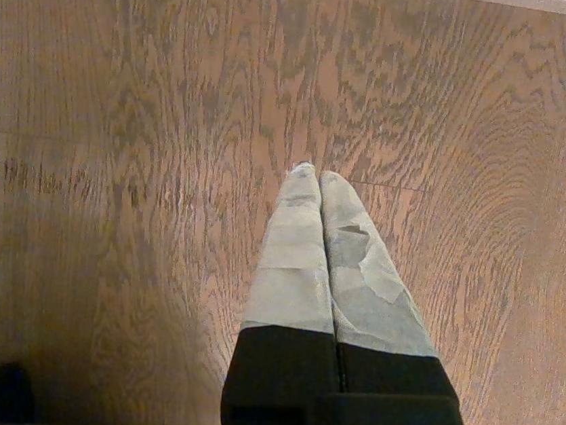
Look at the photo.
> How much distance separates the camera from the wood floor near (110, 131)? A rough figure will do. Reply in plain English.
The photo places the wood floor near (110, 131) at a depth of 51 centimetres.
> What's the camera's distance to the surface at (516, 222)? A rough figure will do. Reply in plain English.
The depth of the surface at (516, 222) is 56 centimetres.
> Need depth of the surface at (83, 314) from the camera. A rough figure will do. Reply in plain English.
Along the camera's viewing axis, the surface at (83, 314) is 56 centimetres out.
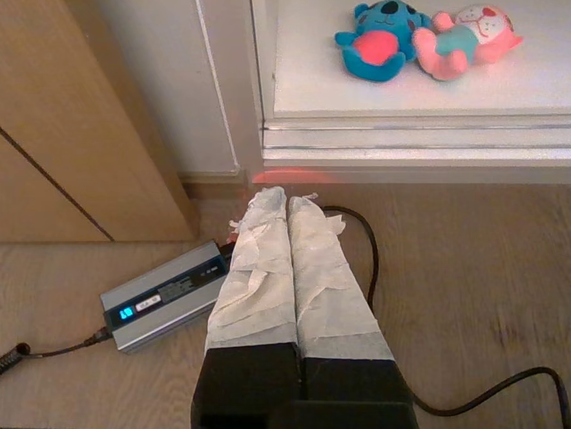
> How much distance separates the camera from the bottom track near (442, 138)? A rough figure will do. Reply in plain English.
The photo places the bottom track near (442, 138) at a depth of 80 centimetres.
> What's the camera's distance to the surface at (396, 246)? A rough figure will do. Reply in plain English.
The depth of the surface at (396, 246) is 78 centimetres.
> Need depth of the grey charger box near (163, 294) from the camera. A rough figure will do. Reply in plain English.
Along the camera's viewing axis, the grey charger box near (163, 294) is 69 centimetres out.
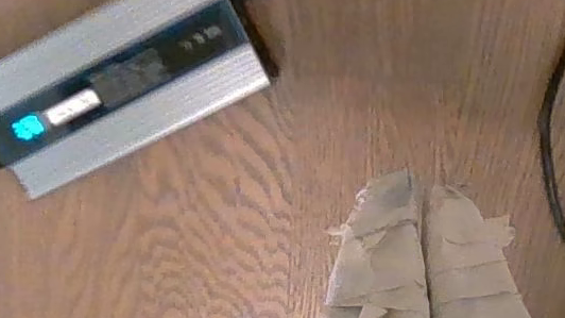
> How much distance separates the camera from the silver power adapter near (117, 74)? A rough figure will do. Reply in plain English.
The photo places the silver power adapter near (117, 74) at a depth of 54 centimetres.
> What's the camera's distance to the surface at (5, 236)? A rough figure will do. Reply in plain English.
The depth of the surface at (5, 236) is 64 centimetres.
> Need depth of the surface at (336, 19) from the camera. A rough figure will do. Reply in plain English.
Along the camera's viewing axis, the surface at (336, 19) is 57 centimetres out.
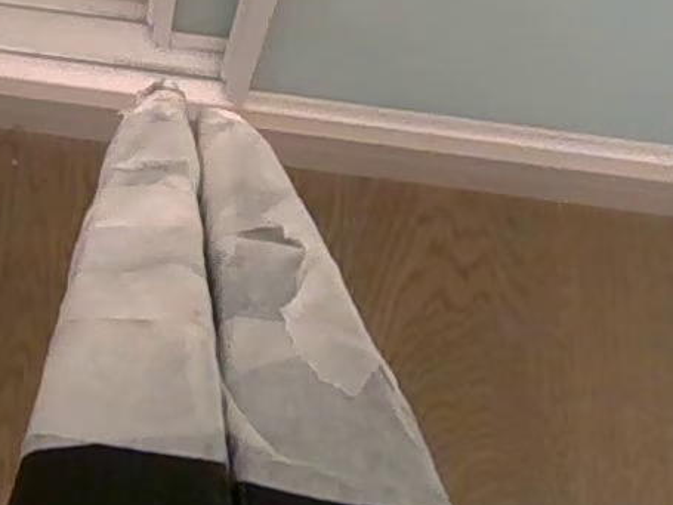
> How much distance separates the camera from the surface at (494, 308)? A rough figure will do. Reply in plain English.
The photo places the surface at (494, 308) at a depth of 81 centimetres.
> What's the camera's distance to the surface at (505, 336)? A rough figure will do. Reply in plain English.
The depth of the surface at (505, 336) is 81 centimetres.
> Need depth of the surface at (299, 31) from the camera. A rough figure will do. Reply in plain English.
Along the camera's viewing axis, the surface at (299, 31) is 64 centimetres out.
